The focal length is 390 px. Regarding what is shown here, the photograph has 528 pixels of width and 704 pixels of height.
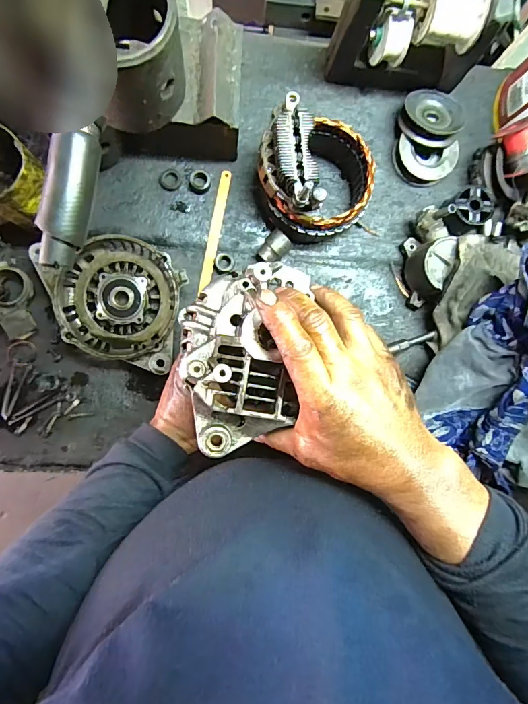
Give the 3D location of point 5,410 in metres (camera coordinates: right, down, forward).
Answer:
(-0.314, 0.071, 0.477)

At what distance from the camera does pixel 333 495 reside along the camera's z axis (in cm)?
29.7

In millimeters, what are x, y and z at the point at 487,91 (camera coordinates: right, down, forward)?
(310, -361, 546)

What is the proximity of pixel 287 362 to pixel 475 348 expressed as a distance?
0.975 feet

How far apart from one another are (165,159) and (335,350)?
0.370 metres

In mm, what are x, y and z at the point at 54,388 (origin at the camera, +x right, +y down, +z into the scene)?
(-252, 44, 473)

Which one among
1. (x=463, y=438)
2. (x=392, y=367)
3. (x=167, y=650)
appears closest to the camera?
(x=167, y=650)

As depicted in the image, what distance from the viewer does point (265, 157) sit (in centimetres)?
42.5

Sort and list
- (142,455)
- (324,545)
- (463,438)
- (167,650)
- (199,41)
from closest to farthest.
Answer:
(167,650) → (324,545) → (142,455) → (199,41) → (463,438)

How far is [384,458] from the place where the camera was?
268mm

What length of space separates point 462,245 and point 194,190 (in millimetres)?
333

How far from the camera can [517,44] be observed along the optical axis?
641 mm

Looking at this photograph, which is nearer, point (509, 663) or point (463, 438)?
point (509, 663)

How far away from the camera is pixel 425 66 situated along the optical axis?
48.9 cm

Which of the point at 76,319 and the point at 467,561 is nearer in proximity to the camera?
the point at 467,561

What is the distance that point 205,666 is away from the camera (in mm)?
184

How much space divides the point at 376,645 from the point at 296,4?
2.967 feet

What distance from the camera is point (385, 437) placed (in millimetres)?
269

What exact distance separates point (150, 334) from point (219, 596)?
33.0cm

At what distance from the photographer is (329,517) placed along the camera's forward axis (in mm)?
272

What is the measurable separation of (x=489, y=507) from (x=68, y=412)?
17.72 inches

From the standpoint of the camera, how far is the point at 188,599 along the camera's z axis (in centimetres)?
21.9

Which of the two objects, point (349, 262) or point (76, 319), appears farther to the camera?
point (349, 262)
